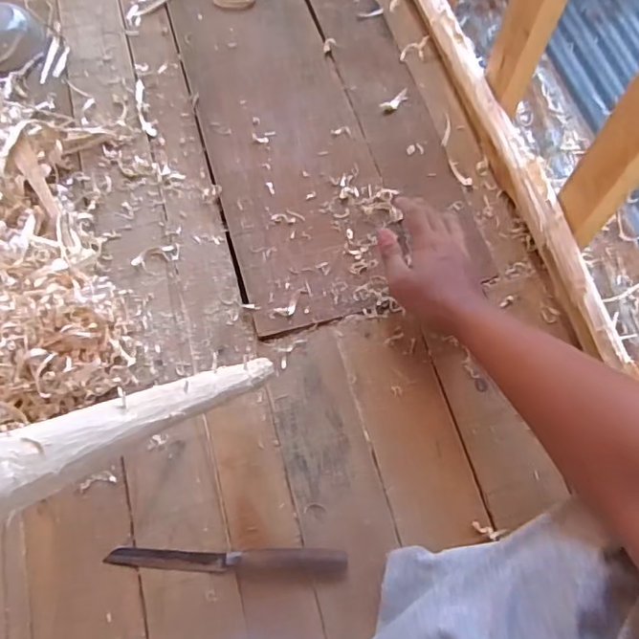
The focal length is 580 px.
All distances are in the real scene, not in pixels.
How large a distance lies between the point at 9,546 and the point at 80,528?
63mm

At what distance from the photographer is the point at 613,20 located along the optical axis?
142.6cm

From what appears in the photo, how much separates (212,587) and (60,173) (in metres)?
0.496

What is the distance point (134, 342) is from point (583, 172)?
1.605ft

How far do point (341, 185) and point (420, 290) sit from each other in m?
0.204

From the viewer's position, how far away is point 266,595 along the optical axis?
51.7 cm

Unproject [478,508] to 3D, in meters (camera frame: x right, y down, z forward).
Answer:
(0.151, 0.179, 0.548)

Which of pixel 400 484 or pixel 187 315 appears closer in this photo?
pixel 400 484

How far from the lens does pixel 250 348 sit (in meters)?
0.609

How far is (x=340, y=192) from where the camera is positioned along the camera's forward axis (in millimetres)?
681

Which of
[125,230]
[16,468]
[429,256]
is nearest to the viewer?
[16,468]

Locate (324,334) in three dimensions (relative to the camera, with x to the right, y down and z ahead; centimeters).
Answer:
(0.6, 1.6, 61.1)

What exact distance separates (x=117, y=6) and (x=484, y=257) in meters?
0.620

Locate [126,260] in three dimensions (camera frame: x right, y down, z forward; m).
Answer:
(-0.212, -0.065, 0.636)

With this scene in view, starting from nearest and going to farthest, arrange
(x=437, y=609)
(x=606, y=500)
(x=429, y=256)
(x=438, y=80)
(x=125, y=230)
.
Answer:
(x=606, y=500), (x=437, y=609), (x=429, y=256), (x=125, y=230), (x=438, y=80)

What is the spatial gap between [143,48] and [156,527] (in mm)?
616

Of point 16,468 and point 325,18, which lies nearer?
point 16,468

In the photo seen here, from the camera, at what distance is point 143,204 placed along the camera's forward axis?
0.674m

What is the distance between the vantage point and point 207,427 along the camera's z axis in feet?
1.869

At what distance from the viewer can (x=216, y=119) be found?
0.724 metres

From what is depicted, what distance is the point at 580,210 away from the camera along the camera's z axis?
0.602m

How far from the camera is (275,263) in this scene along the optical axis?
0.638 m

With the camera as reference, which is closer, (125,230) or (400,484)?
(400,484)
